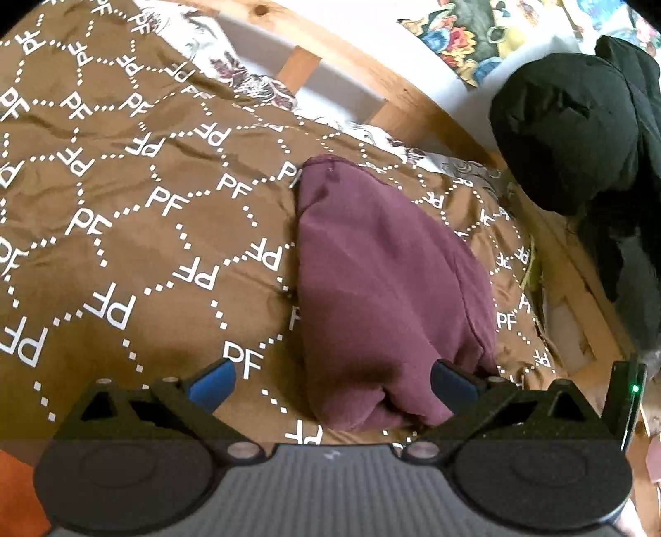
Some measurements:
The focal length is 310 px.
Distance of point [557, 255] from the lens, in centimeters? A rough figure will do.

49

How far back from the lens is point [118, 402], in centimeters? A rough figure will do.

7

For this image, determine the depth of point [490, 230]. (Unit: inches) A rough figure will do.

16

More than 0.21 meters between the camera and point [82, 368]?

no

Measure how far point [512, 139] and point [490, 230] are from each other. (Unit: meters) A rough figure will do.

0.14

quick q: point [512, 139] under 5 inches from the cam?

no

